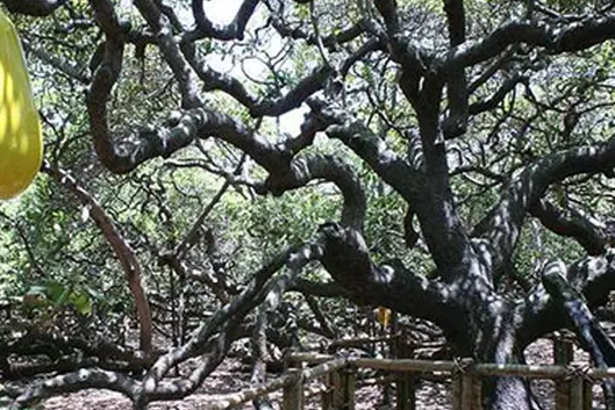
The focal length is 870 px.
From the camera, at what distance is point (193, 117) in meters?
5.16

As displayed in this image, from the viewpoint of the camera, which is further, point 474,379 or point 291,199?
point 291,199

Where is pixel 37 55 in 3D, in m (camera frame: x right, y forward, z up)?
(-2.30, 7.36, 1.28)

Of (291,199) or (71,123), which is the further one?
(291,199)

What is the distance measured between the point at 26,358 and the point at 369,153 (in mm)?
6898

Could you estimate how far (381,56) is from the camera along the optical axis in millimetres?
8886

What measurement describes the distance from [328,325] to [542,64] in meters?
3.96

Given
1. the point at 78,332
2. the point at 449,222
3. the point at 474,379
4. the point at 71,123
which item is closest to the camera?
the point at 474,379

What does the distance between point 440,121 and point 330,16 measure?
4.50m

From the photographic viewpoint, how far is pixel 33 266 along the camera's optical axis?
29.1ft

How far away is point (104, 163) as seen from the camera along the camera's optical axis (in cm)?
442

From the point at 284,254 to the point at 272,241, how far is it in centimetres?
529

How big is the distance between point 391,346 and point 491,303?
8.49 ft

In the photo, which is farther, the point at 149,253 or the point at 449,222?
the point at 149,253

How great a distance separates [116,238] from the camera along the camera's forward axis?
22.7ft

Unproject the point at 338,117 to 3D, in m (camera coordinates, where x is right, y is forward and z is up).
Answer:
(0.24, 6.76, 0.67)

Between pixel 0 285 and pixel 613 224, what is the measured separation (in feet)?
24.3

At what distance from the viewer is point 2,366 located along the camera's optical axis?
33.8 feet

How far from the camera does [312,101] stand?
6794 millimetres

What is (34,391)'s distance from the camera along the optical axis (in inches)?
204

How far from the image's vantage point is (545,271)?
5.88m

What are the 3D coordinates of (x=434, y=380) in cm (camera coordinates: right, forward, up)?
(136, 938, -188)

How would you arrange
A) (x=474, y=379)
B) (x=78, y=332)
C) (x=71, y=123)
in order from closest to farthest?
(x=474, y=379), (x=71, y=123), (x=78, y=332)
